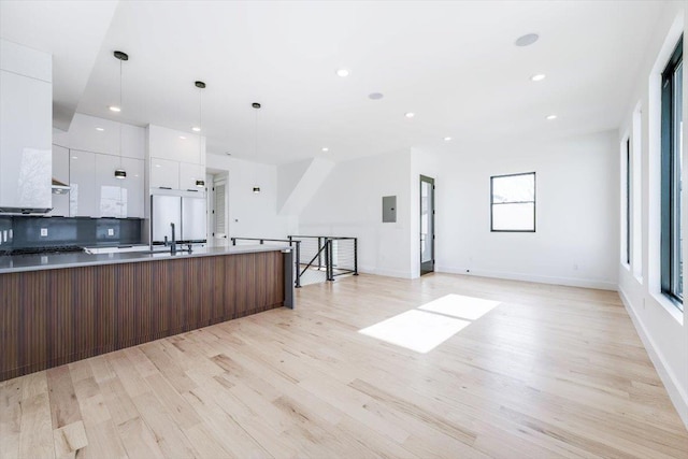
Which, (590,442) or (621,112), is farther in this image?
(621,112)

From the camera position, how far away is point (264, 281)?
409 cm

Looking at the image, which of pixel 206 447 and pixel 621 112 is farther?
pixel 621 112

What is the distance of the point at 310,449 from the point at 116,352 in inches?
89.4

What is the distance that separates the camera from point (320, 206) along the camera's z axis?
8.36m

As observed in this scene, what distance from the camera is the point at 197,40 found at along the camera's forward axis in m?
2.72

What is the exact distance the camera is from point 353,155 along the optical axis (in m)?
7.28

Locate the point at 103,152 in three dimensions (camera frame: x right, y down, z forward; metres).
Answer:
(-3.82, -1.23, 4.72)

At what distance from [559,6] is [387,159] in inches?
182

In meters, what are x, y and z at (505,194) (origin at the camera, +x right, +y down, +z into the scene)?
(3.51, -0.77, 6.45)

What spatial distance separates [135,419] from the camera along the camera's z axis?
181cm

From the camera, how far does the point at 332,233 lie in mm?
8070

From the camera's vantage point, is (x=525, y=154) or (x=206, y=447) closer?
(x=206, y=447)

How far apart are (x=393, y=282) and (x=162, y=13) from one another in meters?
5.30

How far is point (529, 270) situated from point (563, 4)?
506 centimetres

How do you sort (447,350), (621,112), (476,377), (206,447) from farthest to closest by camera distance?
(621,112) → (447,350) → (476,377) → (206,447)

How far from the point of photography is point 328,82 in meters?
3.53

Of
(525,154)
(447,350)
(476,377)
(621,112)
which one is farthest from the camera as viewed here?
(525,154)

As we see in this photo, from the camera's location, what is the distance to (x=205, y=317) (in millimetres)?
3441

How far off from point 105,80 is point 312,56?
252 cm

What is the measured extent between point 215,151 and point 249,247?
3.78m

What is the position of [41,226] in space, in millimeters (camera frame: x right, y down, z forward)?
(-4324, -46, 4242)

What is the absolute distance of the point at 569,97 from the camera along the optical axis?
3.96 meters
